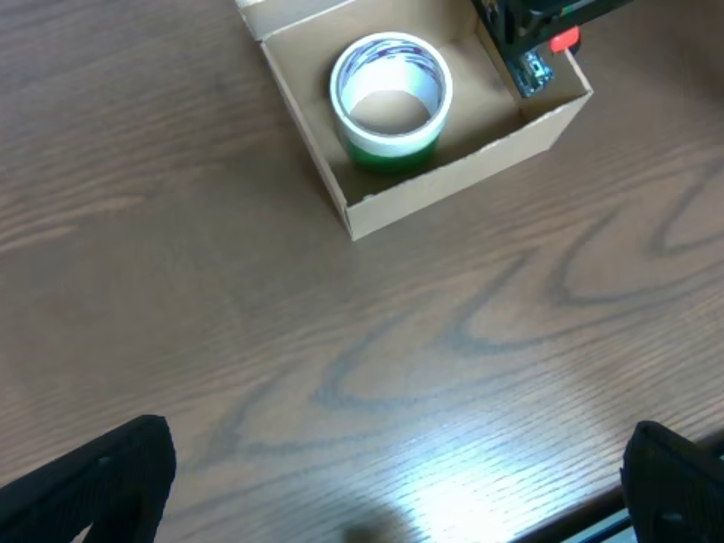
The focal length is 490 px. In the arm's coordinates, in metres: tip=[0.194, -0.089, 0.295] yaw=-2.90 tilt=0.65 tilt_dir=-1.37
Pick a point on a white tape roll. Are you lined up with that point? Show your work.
White tape roll: pixel (389, 61)
Going straight down, the gripper lands at: (382, 385)
Error right in the picture ~ 0.003 m
Error up in the picture ~ 0.253 m
Picture right, in the arm's axes = (cos(yaw), sin(yaw)) = (cos(-2.90), sin(-2.90)) = (-0.971, -0.239)
Picture up, in the arm's axes = (-sin(yaw), cos(yaw)) = (0.239, -0.971)
Move = error right * picture right + error up * picture up = 0.003 * (-0.971, -0.239) + 0.253 * (0.239, -0.971) = (0.058, -0.246) m
New position = tip + move = (0.194, -0.089) + (0.058, -0.246) = (0.252, -0.335) m
Length of the move = sqrt(0.058**2 + (-0.246)**2) = 0.253 m
Lined up (within 0.02 m)? 0.253 >= 0.02, so no
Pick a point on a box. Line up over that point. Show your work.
Box: pixel (490, 110)
Going straight down, the gripper lands at: (382, 385)
Error right in the picture ~ 0.094 m
Error up in the picture ~ 0.239 m
Picture right, in the arm's axes = (cos(yaw), sin(yaw)) = (cos(-2.90), sin(-2.90)) = (-0.971, -0.239)
Picture up, in the arm's axes = (-sin(yaw), cos(yaw)) = (0.239, -0.971)
Move = error right * picture right + error up * picture up = 0.094 * (-0.971, -0.239) + 0.239 * (0.239, -0.971) = (-0.034, -0.255) m
New position = tip + move = (0.194, -0.089) + (-0.034, -0.255) = (0.160, -0.344) m
Length of the move = sqrt((-0.034)**2 + (-0.255)**2) = 0.257 m
Lined up to begin with (within 0.02 m)? 0.257 >= 0.02, so no
